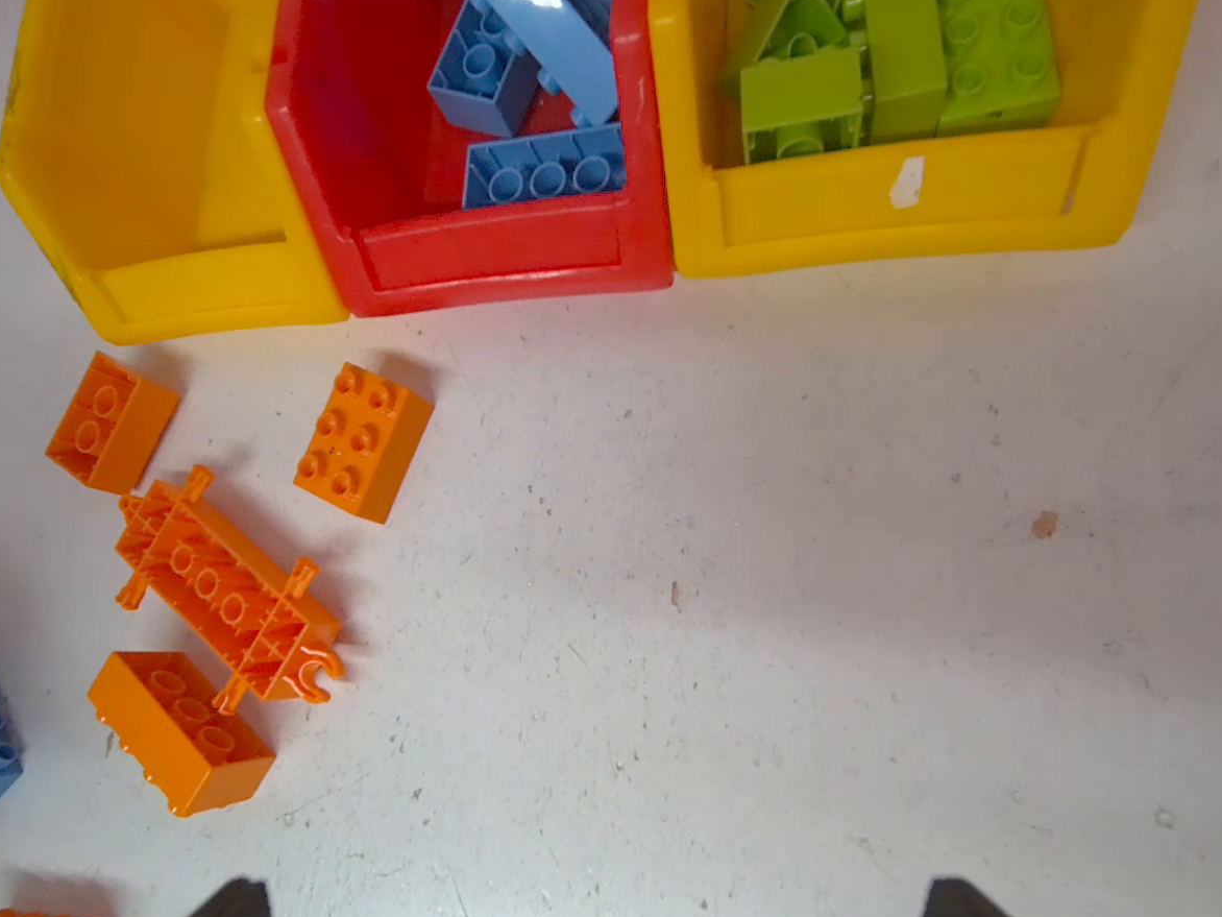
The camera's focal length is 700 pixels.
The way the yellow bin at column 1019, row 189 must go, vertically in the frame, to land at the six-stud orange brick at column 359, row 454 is down.
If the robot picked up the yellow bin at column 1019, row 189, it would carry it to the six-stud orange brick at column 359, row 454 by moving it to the left in the frame.
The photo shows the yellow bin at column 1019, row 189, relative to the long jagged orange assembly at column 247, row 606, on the right.
